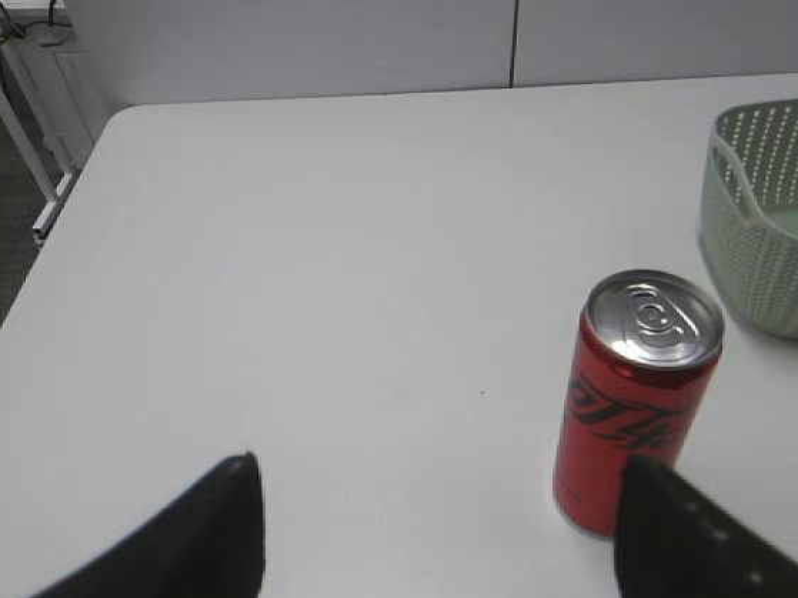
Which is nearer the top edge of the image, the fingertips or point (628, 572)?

the fingertips

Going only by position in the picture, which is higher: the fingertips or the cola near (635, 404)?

the cola near (635, 404)

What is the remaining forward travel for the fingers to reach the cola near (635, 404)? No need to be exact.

15 cm

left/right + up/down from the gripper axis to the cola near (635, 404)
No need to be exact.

right 8 cm, down 5 cm

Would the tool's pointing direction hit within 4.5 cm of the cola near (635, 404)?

no

